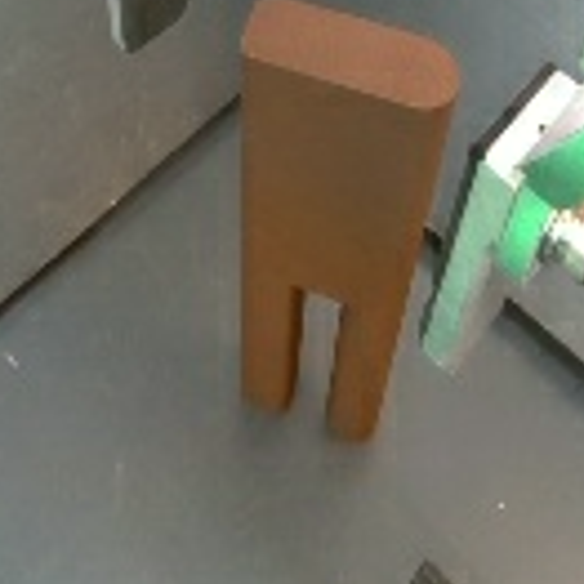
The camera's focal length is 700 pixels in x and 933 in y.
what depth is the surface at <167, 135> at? 37.7 cm
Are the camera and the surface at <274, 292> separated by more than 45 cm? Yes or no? No
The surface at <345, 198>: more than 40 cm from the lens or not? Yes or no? No
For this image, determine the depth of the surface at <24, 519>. 28.9 cm
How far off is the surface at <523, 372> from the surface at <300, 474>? 11.4 cm
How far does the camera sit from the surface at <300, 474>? 30.8 cm
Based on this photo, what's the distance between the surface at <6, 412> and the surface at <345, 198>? 18.3 cm
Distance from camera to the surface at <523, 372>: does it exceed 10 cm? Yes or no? Yes
